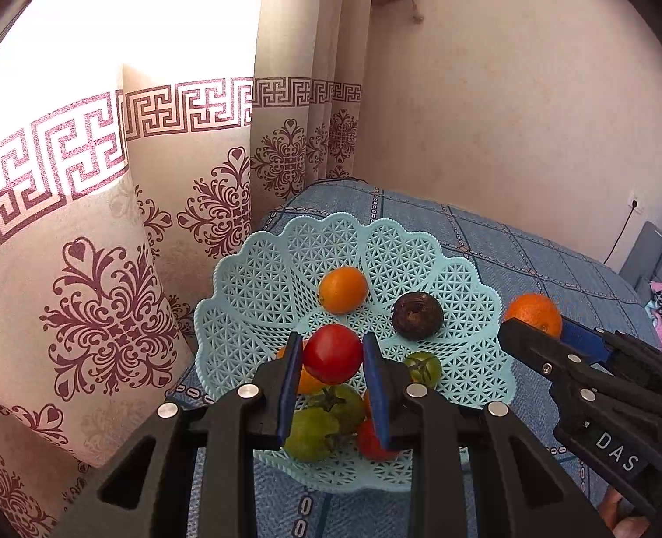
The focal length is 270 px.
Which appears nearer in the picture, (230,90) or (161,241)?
(230,90)

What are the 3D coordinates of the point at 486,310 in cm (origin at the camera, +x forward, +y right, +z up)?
(18.6, 12.3, -3.2)

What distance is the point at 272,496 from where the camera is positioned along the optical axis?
0.113m

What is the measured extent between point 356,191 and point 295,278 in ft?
0.824

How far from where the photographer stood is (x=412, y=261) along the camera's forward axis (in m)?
0.239

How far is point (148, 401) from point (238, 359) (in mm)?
117

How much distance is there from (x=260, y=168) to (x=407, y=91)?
2.441ft

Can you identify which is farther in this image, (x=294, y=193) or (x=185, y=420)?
(x=294, y=193)

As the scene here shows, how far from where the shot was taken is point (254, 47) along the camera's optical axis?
184 millimetres

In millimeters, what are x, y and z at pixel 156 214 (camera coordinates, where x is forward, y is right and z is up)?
(245, -189, 60)

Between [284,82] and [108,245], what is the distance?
0.345 meters

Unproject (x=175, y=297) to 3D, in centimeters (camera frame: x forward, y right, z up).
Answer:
(30.5, -20.0, -3.6)

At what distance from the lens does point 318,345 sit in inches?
4.57

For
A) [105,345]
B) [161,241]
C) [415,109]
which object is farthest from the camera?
[415,109]

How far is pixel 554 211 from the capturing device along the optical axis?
892mm

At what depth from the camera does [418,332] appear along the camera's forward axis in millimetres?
200

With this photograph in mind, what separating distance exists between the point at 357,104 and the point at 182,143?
53.4 cm

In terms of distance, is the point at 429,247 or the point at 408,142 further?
the point at 408,142

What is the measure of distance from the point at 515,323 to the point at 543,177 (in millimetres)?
1162

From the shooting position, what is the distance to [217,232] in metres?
0.270

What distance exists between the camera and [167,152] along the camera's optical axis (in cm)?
20.4

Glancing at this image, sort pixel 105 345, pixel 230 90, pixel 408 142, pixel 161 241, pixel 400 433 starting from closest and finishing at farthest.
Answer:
pixel 400 433 < pixel 105 345 < pixel 230 90 < pixel 161 241 < pixel 408 142

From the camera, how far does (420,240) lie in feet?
0.770
